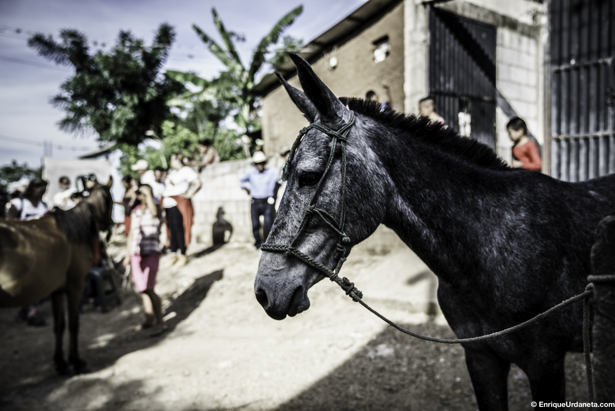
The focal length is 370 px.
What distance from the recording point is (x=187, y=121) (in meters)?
23.6

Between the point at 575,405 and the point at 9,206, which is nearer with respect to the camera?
the point at 575,405

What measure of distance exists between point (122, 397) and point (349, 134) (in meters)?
3.49

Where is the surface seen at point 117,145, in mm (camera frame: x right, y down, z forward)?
(-11027, -3467, 21375)

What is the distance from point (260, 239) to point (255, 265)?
2.31 ft

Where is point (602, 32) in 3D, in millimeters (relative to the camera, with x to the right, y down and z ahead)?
(4526, -2644, 5648)

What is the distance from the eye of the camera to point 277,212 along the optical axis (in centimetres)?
162

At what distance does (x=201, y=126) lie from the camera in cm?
2380

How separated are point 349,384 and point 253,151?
15.5 metres

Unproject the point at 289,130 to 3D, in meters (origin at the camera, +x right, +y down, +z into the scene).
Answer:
(-0.63, -2.63, 12.90)

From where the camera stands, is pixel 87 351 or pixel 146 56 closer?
pixel 87 351

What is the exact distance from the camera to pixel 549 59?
6.08 metres

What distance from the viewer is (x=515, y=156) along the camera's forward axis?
4.47 m

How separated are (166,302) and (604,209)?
251 inches

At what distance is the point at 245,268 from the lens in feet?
23.6

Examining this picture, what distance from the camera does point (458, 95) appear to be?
7383mm

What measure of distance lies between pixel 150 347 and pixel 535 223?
4.69 meters

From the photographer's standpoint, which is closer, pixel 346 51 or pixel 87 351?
pixel 87 351

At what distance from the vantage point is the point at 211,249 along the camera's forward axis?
30.3 feet

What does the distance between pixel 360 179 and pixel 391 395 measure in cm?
248

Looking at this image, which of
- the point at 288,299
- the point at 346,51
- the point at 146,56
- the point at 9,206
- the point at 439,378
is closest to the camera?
the point at 288,299

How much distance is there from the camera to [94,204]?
5.17 meters

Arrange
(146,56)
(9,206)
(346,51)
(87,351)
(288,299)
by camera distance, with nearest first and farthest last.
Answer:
(288,299) → (87,351) → (9,206) → (346,51) → (146,56)
